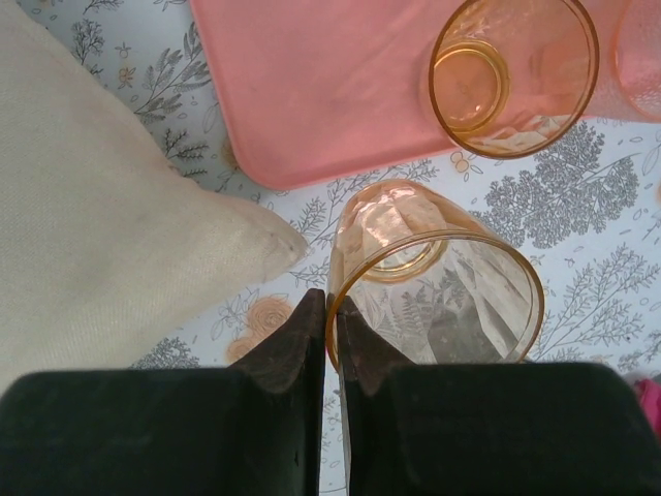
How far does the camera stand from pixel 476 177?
30.6cm

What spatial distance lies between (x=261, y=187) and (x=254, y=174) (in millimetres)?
14

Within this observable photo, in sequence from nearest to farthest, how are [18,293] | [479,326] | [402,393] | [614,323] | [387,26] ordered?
[402,393] < [479,326] < [18,293] < [387,26] < [614,323]

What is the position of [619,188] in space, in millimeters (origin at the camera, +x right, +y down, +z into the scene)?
(223, -46, 304)

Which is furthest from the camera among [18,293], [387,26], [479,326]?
[387,26]

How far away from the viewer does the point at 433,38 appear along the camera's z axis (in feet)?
0.908

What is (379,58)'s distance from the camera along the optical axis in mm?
281

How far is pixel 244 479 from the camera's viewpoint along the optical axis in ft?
0.107

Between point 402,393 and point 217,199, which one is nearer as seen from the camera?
point 402,393

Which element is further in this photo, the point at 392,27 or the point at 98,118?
the point at 392,27

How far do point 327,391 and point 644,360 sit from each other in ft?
0.899

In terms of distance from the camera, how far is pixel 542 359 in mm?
346

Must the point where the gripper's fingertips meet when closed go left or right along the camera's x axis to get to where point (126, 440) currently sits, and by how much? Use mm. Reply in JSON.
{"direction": "left", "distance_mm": 16}

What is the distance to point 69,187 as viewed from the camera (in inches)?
7.53

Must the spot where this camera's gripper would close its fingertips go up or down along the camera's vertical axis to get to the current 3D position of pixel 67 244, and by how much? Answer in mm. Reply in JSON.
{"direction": "up", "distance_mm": 21}

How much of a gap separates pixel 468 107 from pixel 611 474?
0.962ft

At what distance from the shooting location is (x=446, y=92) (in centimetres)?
28.4

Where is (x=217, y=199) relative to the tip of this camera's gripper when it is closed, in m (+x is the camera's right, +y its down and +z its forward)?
(-0.063, -0.046, 0.080)

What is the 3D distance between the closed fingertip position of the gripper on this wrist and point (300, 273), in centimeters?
18.4

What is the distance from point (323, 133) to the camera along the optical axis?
29.7 cm

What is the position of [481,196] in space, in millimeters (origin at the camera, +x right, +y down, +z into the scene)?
(119, -40, 309)

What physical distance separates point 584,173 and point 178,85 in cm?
30.9

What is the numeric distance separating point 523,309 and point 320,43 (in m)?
0.223

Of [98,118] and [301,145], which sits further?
[301,145]

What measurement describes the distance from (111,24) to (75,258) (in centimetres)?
18.7

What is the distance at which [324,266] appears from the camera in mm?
329

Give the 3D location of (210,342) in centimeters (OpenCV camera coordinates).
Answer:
(-10.1, 8.2, 35.2)
